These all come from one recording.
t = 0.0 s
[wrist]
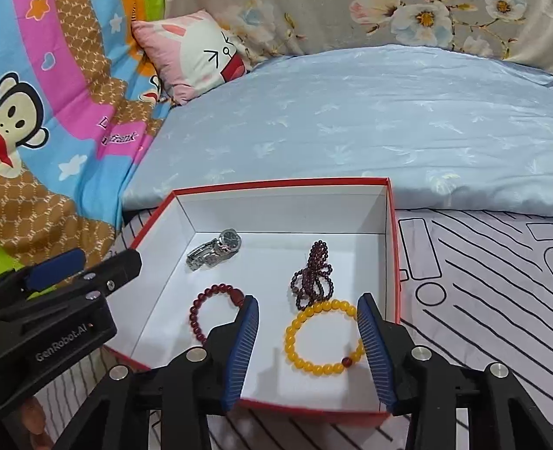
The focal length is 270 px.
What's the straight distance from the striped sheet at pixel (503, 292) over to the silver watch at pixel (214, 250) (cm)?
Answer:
I get 28.2 cm.
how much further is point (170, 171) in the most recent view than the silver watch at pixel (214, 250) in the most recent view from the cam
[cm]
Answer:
Around 11.2 cm, I think.
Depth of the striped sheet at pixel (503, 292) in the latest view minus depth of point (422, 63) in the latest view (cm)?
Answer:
-45.3 cm, approximately.
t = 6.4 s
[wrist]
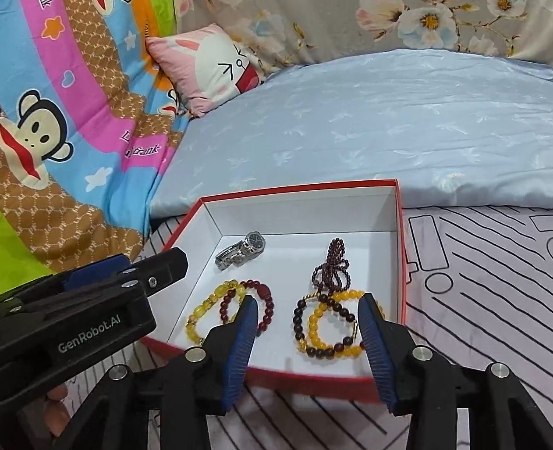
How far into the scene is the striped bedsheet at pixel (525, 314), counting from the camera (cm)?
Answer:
Somewhere near 14.6 cm.
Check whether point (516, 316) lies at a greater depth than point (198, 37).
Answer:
No.
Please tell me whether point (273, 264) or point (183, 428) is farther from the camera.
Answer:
Point (273, 264) sits farther back.
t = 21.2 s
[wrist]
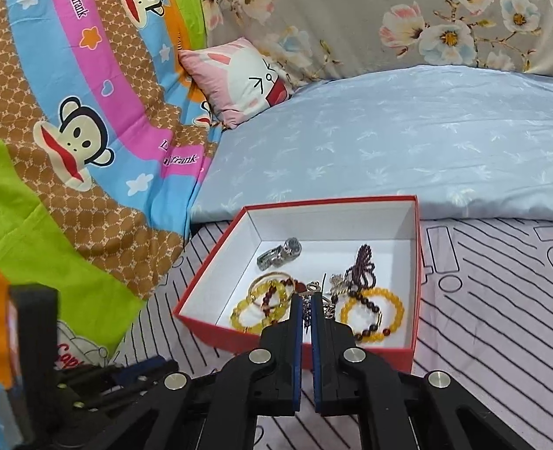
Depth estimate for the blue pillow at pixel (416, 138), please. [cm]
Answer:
I'd estimate 43.7 cm.
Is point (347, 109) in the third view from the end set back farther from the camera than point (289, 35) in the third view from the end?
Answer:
No.
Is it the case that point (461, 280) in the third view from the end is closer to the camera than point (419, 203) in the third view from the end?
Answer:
Yes.
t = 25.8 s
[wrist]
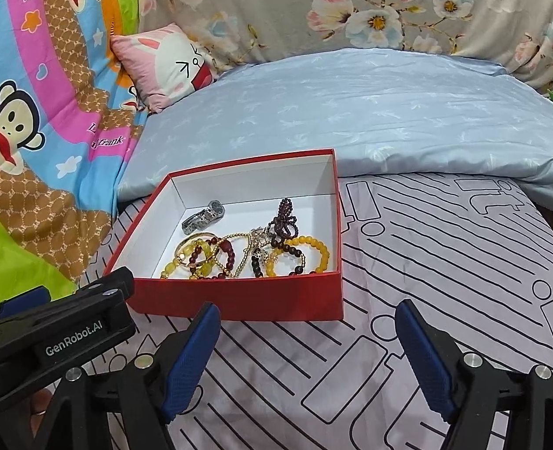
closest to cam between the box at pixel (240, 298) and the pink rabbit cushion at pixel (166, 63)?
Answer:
Closer: the box
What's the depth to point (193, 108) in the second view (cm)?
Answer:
Estimated at 79.0 cm.
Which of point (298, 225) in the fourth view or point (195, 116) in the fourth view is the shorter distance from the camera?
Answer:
Point (298, 225) in the fourth view, I think.
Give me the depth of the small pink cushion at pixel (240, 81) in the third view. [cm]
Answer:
84.1 cm or so.
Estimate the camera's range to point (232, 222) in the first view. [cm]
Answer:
About 29.5 cm from the camera.
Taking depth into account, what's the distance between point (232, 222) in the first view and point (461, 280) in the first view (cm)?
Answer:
I'd say 23.6 cm.
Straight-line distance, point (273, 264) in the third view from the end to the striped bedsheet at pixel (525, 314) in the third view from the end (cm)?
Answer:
Approximately 25.7 cm.
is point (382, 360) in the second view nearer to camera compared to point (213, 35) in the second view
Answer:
Yes.
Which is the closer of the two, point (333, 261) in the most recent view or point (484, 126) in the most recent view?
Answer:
Point (333, 261) in the most recent view, by the look of it.
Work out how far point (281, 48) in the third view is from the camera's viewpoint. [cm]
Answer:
It's roughly 93.4 cm from the lens.
